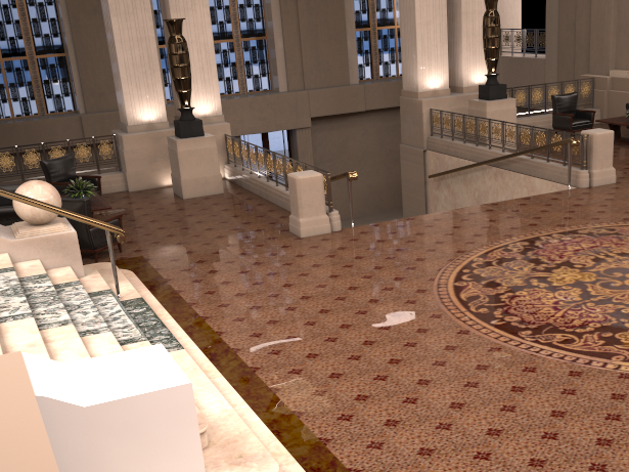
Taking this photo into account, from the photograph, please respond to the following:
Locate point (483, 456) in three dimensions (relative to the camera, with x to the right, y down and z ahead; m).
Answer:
(1.17, 1.51, 6.05)

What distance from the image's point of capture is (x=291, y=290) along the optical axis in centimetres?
1010

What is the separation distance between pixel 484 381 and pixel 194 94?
427 inches

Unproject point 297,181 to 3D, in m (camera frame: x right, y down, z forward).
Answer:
(-0.22, -0.70, 12.22)

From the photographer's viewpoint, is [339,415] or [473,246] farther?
[473,246]

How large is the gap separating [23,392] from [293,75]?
19.9m

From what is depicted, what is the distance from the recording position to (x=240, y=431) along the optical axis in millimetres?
6425

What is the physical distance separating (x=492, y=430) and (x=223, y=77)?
1929 centimetres

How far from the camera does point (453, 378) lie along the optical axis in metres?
7.38

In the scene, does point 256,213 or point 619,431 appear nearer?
point 619,431

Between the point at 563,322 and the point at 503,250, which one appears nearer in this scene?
the point at 563,322

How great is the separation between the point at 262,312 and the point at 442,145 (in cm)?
936

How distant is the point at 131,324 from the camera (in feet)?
27.9

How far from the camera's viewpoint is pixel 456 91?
62.7 feet

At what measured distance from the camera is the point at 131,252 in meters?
12.3

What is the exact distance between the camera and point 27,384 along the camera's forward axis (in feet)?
18.0

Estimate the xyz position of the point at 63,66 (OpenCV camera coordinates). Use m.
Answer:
(-6.01, -4.01, 23.05)

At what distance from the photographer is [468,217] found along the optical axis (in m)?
12.7

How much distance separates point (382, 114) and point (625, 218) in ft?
47.8

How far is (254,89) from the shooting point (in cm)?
2491

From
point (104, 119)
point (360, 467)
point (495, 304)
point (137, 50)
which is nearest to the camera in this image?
point (360, 467)

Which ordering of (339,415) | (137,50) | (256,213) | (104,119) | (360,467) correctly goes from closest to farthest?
(360,467) → (339,415) → (256,213) → (137,50) → (104,119)

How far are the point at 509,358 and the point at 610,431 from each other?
155cm
